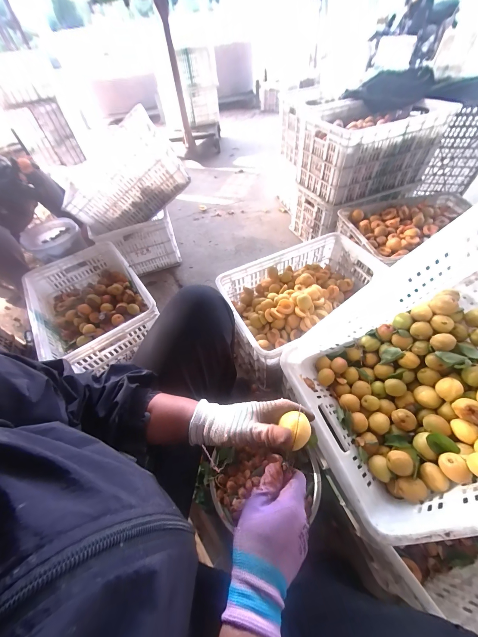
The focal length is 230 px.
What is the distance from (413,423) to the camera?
480 millimetres

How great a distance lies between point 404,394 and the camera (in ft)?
1.75

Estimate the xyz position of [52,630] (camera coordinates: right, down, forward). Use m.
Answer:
(-0.077, 0.129, 0.096)

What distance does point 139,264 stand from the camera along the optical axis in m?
1.38

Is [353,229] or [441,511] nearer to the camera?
[441,511]

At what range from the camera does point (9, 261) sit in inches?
41.41

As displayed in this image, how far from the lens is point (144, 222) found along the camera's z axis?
4.025ft

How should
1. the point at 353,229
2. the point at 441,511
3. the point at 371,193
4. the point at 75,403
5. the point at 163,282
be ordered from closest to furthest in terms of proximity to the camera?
the point at 75,403 < the point at 441,511 < the point at 353,229 < the point at 371,193 < the point at 163,282

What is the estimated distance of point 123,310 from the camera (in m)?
0.95

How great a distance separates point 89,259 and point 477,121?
5.688ft

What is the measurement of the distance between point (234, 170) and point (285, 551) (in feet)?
8.40

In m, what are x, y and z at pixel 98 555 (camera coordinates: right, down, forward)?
(-0.071, 0.120, 0.118)

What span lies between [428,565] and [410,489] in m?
0.21

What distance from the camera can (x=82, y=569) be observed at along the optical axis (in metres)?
0.11

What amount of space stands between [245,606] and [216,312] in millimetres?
390

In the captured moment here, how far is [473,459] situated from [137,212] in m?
1.53

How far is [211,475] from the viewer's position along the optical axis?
615 millimetres

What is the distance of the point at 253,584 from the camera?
230mm

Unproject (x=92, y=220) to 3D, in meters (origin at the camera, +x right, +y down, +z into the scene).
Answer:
(-0.769, -0.514, 1.206)

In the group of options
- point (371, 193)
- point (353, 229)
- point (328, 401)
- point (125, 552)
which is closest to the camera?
point (125, 552)

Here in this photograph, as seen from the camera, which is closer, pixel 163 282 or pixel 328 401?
pixel 328 401

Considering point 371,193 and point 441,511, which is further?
point 371,193

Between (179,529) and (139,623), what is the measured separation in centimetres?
5.6
